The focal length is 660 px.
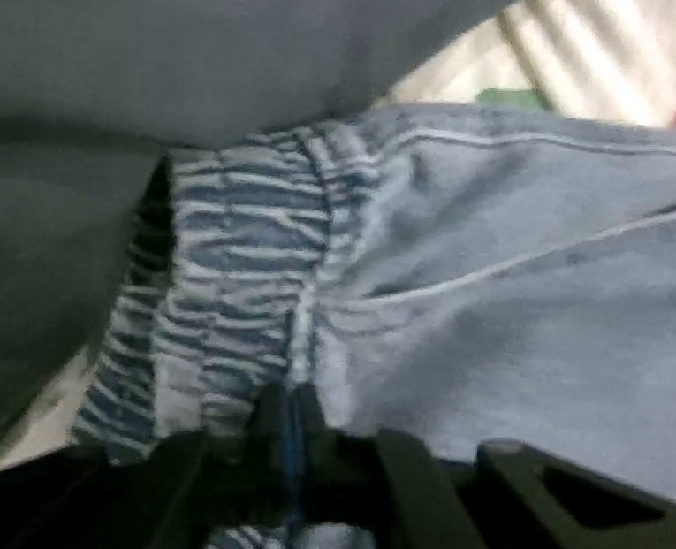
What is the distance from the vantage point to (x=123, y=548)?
6.8cm

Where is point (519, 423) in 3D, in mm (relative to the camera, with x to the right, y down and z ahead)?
(49, 40, 166)

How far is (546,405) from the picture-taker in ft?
0.552

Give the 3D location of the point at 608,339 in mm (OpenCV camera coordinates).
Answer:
(78, 19, 177)

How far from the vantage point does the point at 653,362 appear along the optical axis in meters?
0.176

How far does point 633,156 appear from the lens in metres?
0.187

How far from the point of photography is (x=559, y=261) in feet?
0.595

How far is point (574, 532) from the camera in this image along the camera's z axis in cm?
7.1

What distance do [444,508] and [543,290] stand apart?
11.0 cm

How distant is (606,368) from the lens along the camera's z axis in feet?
0.570

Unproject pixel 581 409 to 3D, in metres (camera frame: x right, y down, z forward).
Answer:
(0.067, 0.038, 0.169)

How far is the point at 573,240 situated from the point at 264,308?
0.093m

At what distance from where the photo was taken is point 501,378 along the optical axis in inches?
6.66

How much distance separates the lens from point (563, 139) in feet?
0.599

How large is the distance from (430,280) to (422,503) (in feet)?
0.311
